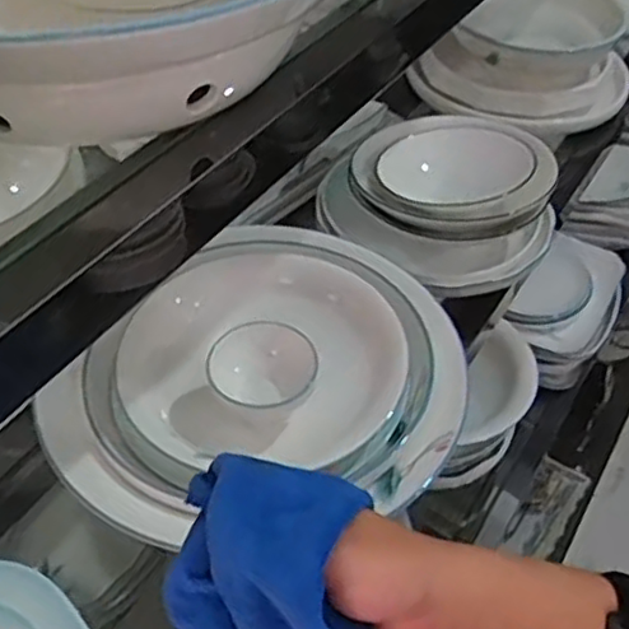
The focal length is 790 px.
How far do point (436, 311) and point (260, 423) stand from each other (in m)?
0.194

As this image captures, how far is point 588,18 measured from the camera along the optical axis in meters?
1.214

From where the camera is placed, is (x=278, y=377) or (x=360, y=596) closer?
(x=360, y=596)

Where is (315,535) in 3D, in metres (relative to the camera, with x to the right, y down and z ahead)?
(0.000, 0.112, 0.399)

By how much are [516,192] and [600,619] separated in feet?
1.603

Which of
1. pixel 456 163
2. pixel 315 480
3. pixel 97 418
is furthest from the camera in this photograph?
pixel 456 163

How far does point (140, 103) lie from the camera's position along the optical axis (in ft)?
1.461

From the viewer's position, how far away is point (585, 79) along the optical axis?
108.6 centimetres

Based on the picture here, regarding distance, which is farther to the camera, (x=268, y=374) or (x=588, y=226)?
(x=588, y=226)

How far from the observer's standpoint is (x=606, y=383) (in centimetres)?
187.6

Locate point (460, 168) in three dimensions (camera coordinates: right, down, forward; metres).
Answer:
(0.162, -0.162, 0.885)

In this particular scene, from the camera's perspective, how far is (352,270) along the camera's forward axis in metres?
0.752

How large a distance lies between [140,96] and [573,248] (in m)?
1.040

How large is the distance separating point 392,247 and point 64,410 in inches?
15.02

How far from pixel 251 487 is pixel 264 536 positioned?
0.036m

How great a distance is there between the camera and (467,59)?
43.61 inches

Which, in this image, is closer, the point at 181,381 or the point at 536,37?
the point at 181,381

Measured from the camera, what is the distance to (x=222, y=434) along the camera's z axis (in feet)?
2.220

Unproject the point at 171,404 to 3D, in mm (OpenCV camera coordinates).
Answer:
(-123, 77, 680)

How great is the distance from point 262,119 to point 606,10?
86.6cm

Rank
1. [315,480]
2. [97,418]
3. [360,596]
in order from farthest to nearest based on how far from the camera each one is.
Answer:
[97,418] → [315,480] → [360,596]

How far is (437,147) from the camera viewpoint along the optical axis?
89.3cm

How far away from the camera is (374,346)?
0.719 m
